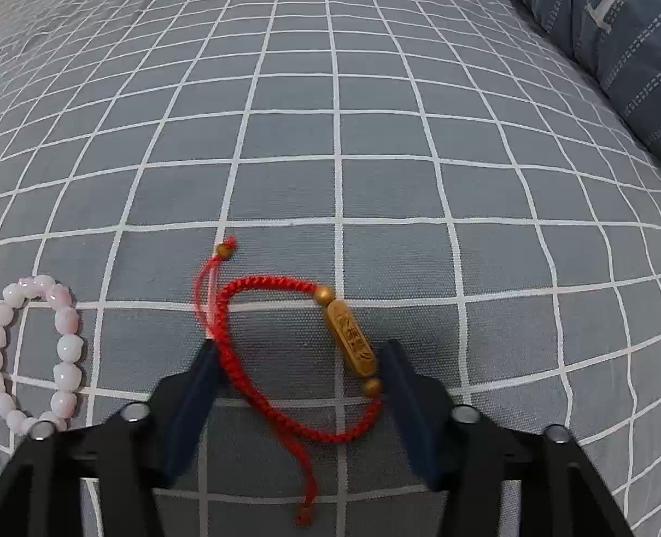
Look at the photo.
### how far between the surface at column 174, row 490 and the surface at column 123, row 427
(Unit: m)
0.053

### is the surface at column 95, row 261 nearer to camera compared to the surface at column 544, row 166
Return a boolean.
True

### The surface at column 427, row 189 is how far from the surface at column 95, row 261, in m?
0.156

### From the camera's point of view, is the surface at column 174, row 490 more than 0.2 m away? Return a boolean.
False

### Work out how far the surface at column 326, row 17 is from the surface at column 544, row 166. (Unit: m)
0.211

### Along the viewing direction, how far away is the surface at column 379, row 458, in m?
0.104

### Which has the larger distance to the camera, the surface at column 123, row 427 or the surface at column 326, row 17?
surface at column 326, row 17

### the camera and the surface at column 427, row 189 less than 0.3 m apart? Return a boolean.
True

